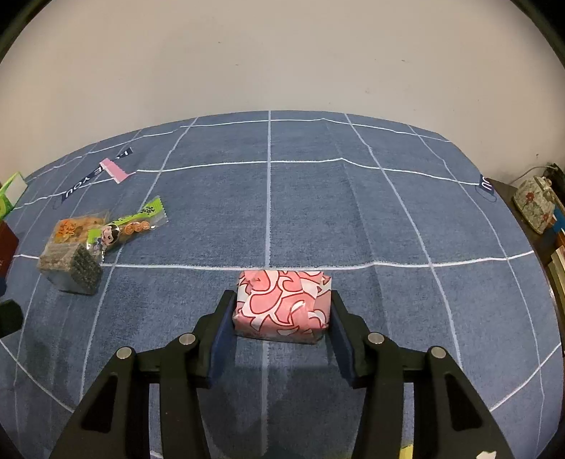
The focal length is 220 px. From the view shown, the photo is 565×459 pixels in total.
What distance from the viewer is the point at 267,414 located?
8.2cm

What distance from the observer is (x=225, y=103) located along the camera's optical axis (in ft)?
1.06

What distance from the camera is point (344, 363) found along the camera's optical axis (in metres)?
0.07

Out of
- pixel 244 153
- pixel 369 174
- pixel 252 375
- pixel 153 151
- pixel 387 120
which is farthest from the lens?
pixel 387 120

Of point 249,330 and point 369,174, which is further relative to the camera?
point 369,174

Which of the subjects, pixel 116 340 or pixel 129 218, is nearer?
pixel 116 340

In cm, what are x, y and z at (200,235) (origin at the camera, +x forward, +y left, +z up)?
(16.0, 6.1, -0.4)

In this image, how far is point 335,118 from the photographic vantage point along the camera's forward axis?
1.033 feet

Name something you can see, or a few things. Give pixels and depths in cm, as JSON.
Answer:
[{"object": "pink-and-white patterned packet", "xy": [284, 305], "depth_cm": 10.2}, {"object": "bench", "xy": [353, 212], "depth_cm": 17.6}]

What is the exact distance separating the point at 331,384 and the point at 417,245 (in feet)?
0.40

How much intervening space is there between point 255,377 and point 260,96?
1.214 feet

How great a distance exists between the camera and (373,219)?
171mm

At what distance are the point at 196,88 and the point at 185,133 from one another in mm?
95

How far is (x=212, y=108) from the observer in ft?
1.07

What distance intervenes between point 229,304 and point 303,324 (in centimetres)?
3.7

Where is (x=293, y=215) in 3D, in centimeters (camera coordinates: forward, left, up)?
(17.2, -0.8, 1.1)

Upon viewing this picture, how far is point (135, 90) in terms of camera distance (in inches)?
11.02

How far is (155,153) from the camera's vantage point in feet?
0.83
